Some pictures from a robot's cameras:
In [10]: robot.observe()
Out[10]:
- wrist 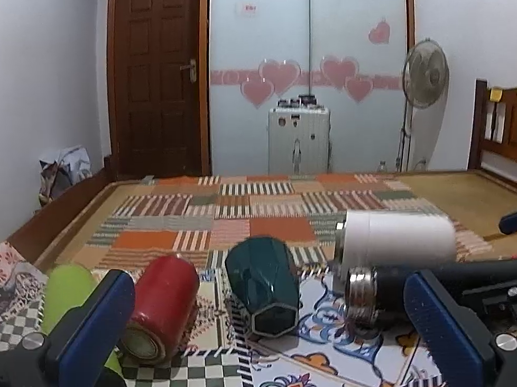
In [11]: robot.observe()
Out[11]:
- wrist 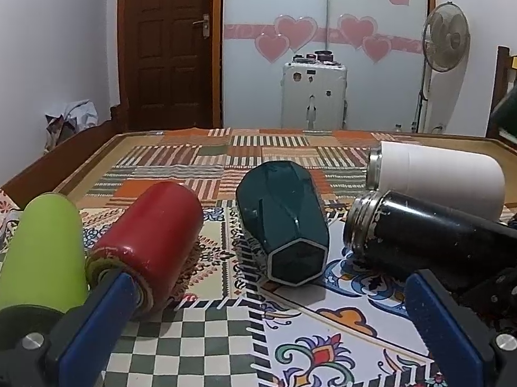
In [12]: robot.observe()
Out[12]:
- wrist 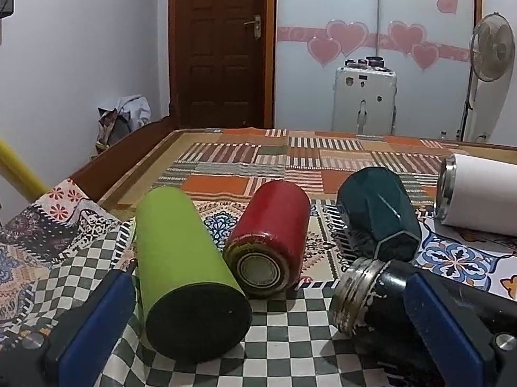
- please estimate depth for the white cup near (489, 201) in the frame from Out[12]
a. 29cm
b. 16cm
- a. 29cm
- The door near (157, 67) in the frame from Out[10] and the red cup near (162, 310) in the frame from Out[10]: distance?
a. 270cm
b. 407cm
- a. 270cm
